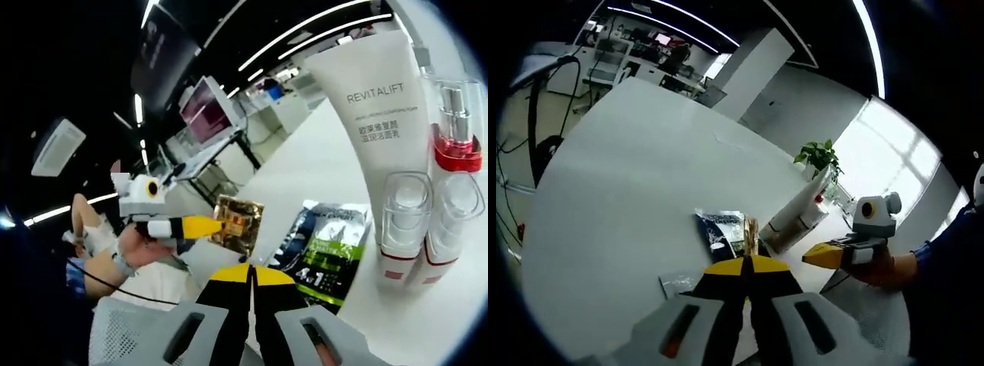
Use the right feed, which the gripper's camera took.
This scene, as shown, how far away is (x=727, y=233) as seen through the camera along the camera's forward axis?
247 millimetres

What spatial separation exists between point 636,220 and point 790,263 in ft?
0.947

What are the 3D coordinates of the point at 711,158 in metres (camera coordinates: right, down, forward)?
(-0.089, -0.067, 0.435)

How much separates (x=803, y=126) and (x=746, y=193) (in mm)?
2957

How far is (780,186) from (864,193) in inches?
90.40

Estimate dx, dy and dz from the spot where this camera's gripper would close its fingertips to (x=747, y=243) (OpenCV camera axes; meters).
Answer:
(0.007, 0.001, 0.007)

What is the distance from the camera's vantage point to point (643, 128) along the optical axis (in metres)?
0.330

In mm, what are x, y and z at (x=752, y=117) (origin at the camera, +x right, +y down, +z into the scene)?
(257, -1587, 3671)

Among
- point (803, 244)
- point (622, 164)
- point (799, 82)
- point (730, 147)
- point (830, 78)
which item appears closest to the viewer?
point (622, 164)

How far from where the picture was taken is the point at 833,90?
2518 mm

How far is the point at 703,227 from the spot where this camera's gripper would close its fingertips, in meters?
0.118

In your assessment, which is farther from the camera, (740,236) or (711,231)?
(740,236)

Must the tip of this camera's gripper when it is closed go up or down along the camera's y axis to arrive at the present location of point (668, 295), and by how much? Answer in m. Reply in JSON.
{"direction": "down", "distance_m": 0.066}

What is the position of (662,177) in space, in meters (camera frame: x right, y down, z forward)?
(-0.140, -0.011, 0.257)

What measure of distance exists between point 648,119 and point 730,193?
32.2cm

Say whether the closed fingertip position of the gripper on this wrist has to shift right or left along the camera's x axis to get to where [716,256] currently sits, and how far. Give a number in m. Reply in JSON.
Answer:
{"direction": "left", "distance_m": 0.033}

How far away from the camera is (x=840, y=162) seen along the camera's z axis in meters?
2.397

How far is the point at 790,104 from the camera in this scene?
10.189 feet

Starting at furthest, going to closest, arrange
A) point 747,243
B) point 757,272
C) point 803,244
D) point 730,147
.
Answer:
point 730,147
point 803,244
point 747,243
point 757,272

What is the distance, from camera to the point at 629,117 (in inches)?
12.68

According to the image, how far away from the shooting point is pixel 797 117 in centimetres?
297.2

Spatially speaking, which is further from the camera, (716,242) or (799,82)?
(799,82)

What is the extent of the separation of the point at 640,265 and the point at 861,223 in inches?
12.28

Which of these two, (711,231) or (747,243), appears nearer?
(747,243)

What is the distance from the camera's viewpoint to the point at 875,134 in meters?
1.968

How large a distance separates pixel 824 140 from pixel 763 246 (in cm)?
288.8

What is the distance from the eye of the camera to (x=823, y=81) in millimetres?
2663
